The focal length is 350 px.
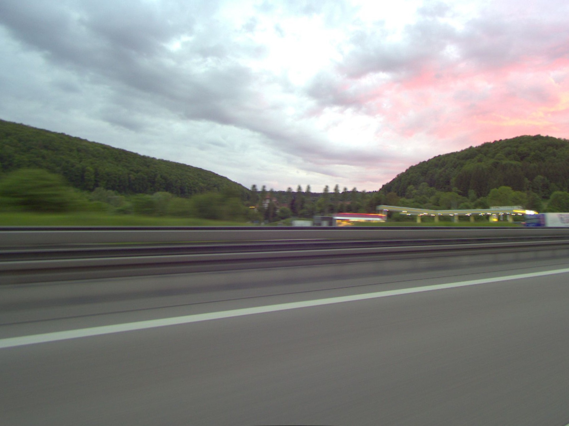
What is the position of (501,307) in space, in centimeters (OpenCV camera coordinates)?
(361, 152, 568)

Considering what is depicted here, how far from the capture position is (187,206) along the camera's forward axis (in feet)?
171

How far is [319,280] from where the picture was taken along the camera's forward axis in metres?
7.70

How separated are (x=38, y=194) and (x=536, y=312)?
1994 inches

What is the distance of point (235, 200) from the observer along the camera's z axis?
5637cm

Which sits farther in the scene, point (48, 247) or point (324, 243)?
point (324, 243)

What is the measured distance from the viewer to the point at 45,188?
43.7 m

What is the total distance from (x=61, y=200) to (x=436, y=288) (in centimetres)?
4838

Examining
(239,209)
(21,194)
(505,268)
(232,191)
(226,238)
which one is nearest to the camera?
(226,238)

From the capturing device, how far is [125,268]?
5.75 m

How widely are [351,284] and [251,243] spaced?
309 centimetres

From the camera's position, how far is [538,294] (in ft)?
22.2

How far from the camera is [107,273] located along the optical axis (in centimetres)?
561

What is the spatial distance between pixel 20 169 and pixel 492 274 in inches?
2052

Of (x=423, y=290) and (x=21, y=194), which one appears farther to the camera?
(x=21, y=194)

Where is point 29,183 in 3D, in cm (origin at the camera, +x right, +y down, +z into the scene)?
(-3055, -338, 4315)

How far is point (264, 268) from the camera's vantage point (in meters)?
7.39

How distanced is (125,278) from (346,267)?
5932mm

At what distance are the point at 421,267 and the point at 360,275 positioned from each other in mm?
2553

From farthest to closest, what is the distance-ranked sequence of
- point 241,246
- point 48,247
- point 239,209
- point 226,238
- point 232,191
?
point 232,191
point 239,209
point 241,246
point 48,247
point 226,238

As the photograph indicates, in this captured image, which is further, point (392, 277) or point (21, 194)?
point (21, 194)

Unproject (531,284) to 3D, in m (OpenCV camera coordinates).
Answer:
(5.67, 1.58, 7.83)

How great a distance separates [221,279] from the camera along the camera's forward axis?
7.70 metres
